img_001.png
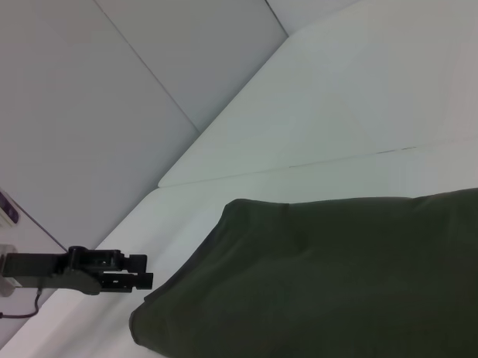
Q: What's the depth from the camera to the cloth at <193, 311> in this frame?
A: 505 mm.
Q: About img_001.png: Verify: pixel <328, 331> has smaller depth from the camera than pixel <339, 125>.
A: Yep.
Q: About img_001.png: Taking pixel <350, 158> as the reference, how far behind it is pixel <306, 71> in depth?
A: 390 mm.
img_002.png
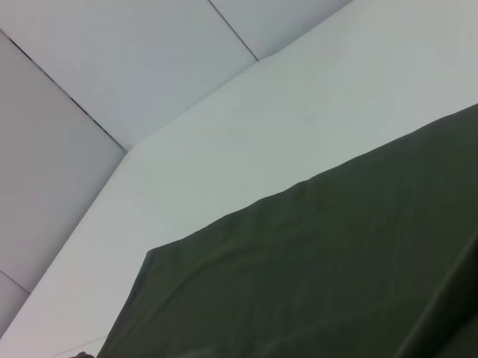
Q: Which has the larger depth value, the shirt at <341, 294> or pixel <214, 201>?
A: Pixel <214, 201>.
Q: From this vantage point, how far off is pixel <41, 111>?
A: 1157 mm.
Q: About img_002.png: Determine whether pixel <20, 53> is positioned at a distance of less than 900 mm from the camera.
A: Nope.
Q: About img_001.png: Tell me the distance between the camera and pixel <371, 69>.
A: 743 mm.
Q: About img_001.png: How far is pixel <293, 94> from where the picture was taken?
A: 892 mm.
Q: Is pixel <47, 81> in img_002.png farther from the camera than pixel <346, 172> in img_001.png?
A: Yep.
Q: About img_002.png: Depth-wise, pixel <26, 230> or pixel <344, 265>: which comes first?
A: Pixel <344, 265>.
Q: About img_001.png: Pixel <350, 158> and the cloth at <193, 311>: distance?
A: 253 mm.
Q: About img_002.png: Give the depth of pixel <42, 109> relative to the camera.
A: 1162 mm.
